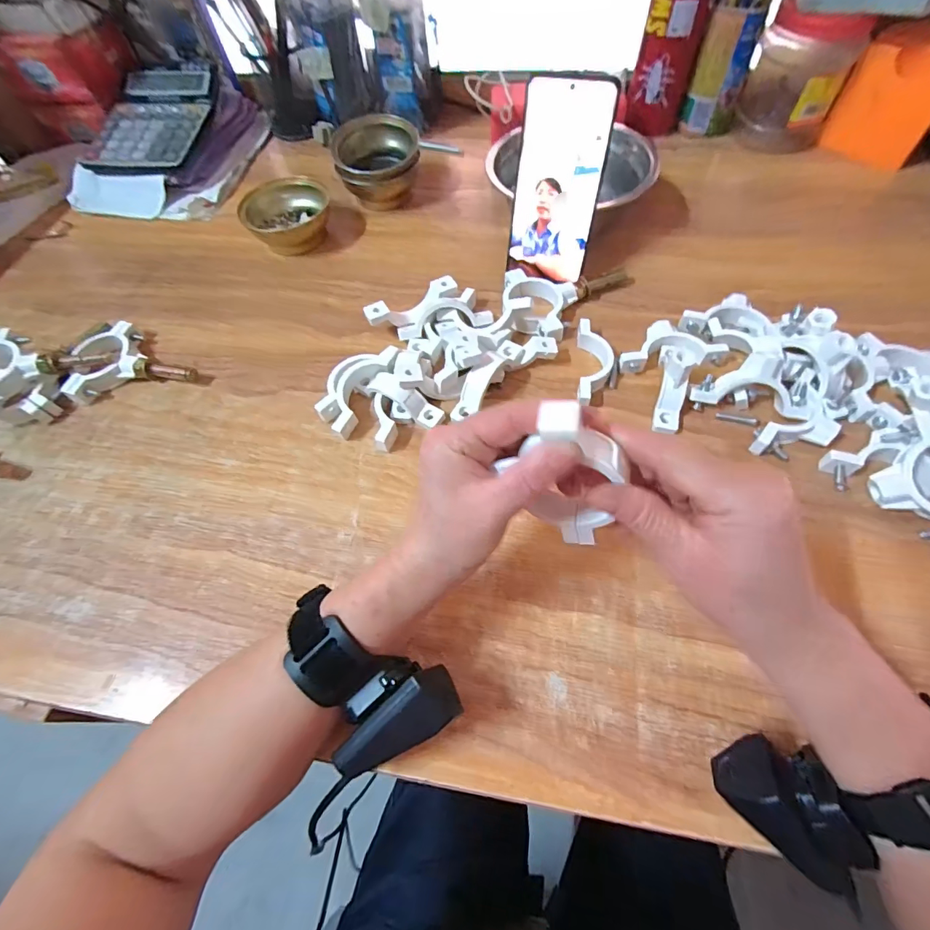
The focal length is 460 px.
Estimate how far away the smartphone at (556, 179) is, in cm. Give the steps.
Edge pixels: (576, 74), (551, 280)
True size parallel to the image plane ≈ 18.7 cm
Apparent size = √((576 − 551)² + (280 − 74)²) = 208 px
Distance = focal length × true size / apparent size = 460 × 18.7 / 208 = 41.4 cm
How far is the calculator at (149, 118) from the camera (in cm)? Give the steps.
Edge pixels: (82, 164), (213, 67)
True size parallel to the image plane ≈ 20.8 cm
Apparent size = √((213 − 82)² + (164 − 67)²) = 163 px
Distance = focal length × true size / apparent size = 460 × 20.8 / 163 = 58.7 cm
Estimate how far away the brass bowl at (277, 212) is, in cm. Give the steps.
Edge pixels: (237, 214), (329, 214)
True size parallel to the image plane ≈ 10.2 cm
Apparent size = 329 − 237 = 92 px
Distance = focal length × true size / apparent size = 460 × 10.2 / 92 = 51.0 cm
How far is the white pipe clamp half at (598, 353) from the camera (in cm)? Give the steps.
Edge pixels: (586, 318), (587, 405)
True size parallel to the image plane ≈ 7.5 cm
Apparent size = √((587 − 586)² + (405 − 318)²) = 87 px
Distance = focal length × true size / apparent size = 460 × 7.5 / 87 = 39.7 cm
